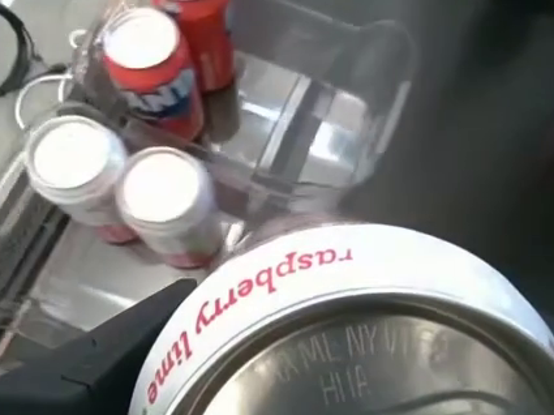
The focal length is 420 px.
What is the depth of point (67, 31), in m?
0.457
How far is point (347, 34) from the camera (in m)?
0.478
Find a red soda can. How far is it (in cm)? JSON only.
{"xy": [147, 60], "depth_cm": 31.2}
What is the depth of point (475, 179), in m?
0.436
